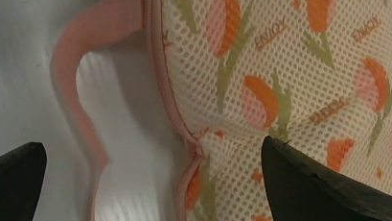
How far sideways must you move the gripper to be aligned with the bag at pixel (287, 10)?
Right by 0.064 m.

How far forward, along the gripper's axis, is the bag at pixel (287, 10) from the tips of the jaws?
Approximately 0.067 m.

